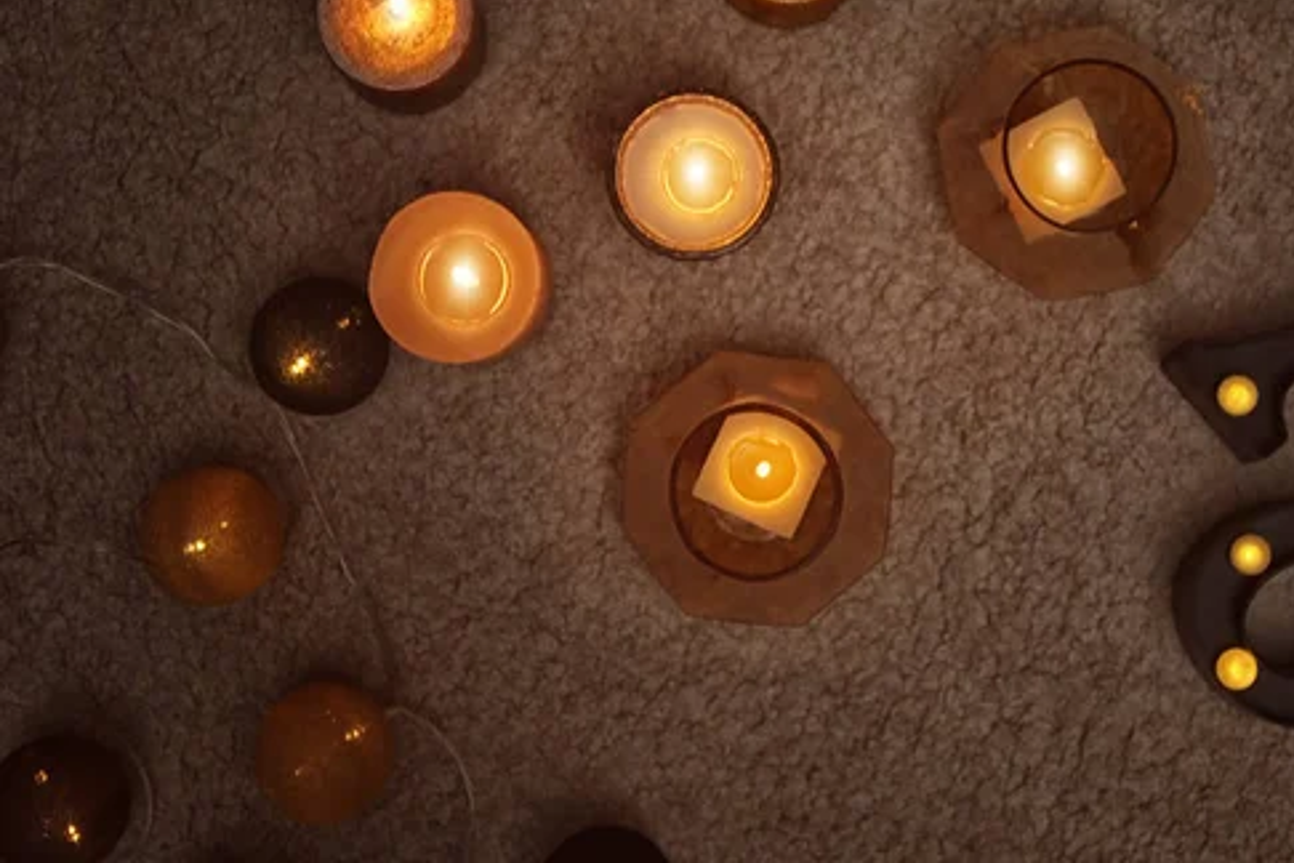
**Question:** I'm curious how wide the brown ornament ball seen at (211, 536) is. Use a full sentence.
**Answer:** Measured across, the brown ornament ball seen at (211, 536) comes to 6.0 cm.

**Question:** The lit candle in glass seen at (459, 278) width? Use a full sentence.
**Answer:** The width across the lit candle in glass seen at (459, 278) works out to 7.3 cm.

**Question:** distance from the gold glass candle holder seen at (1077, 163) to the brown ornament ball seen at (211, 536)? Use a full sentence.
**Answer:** From the gold glass candle holder seen at (1077, 163) to the brown ornament ball seen at (211, 536) it is 38.3 cm.

